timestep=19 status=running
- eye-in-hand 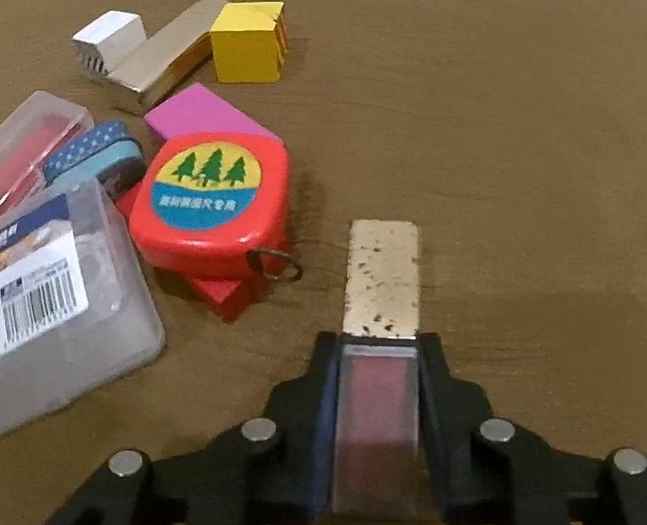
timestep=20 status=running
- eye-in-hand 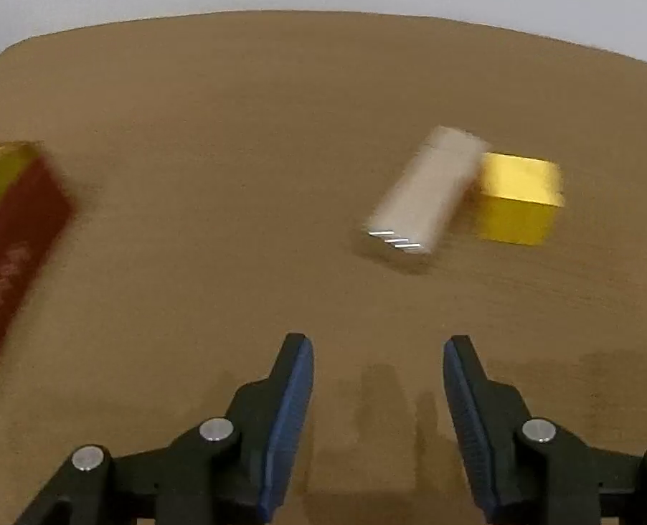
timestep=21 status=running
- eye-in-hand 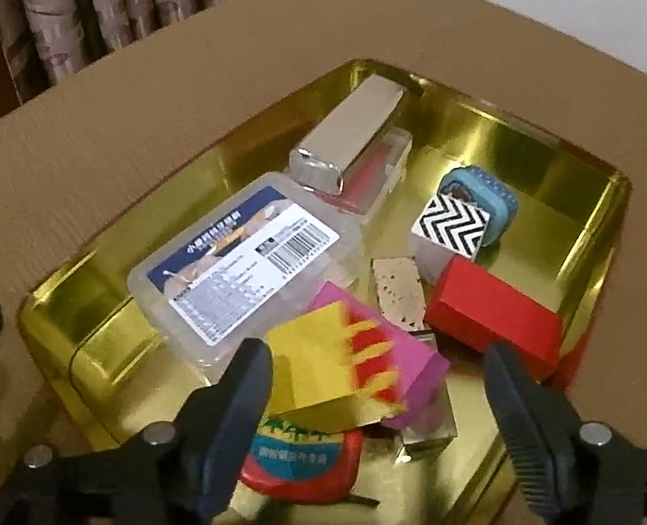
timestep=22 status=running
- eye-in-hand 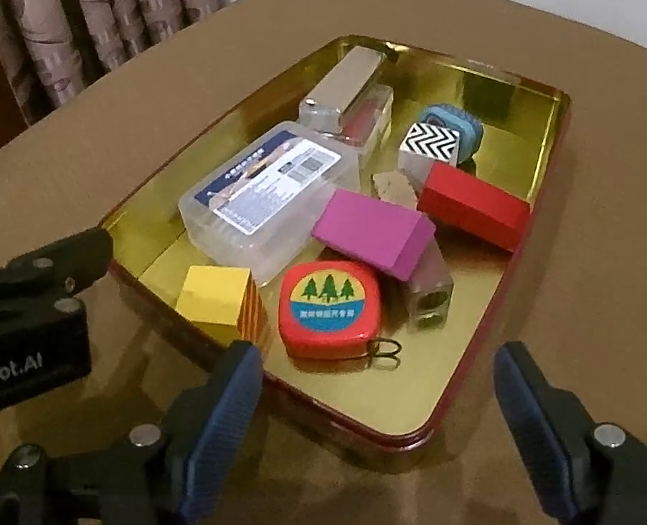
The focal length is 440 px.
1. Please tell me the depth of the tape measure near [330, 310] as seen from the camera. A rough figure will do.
roughly 9 inches
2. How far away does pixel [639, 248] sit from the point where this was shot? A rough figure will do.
roughly 9 inches
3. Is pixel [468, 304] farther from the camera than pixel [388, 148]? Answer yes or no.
no
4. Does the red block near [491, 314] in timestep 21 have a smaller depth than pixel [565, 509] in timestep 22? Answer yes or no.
no
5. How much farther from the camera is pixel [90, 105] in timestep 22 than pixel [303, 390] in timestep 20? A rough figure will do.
13 inches
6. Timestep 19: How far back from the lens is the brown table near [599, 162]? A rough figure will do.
roughly 6 inches
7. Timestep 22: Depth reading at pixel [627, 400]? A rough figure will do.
roughly 7 inches
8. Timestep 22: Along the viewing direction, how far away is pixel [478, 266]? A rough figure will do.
roughly 10 inches
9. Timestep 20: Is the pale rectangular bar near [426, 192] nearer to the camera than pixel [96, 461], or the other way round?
pixel [96, 461]
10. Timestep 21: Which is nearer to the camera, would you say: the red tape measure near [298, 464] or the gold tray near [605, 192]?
the red tape measure
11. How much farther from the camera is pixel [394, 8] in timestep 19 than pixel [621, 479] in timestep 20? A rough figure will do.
7 inches
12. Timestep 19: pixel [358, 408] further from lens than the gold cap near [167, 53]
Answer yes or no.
no
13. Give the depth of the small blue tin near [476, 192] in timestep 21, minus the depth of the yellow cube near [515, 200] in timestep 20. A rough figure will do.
2 inches
